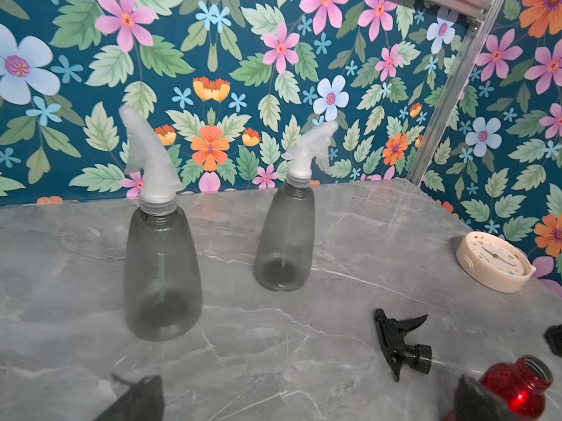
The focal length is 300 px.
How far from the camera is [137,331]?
13.34 inches

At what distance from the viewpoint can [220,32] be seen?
0.50 metres

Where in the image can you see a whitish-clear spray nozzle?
(148, 152)

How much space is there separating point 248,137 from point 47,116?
30.2 cm

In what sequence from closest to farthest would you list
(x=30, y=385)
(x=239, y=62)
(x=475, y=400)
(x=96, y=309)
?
(x=475, y=400) → (x=30, y=385) → (x=96, y=309) → (x=239, y=62)

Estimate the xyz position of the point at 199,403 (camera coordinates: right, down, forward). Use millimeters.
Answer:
(-78, 177, 293)

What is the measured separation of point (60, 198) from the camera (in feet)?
1.74

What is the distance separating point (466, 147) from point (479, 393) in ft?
2.58

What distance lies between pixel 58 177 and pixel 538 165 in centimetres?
88.7

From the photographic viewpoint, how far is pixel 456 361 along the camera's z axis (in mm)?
372

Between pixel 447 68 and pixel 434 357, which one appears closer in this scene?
pixel 434 357

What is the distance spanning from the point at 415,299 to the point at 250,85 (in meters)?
0.45

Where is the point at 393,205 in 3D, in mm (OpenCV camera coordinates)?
(268, -10, 687)

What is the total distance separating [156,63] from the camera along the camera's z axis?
488mm

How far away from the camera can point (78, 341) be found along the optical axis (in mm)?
327

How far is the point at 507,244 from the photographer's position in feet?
1.80

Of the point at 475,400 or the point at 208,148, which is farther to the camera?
the point at 208,148

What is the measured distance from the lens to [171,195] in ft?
0.94
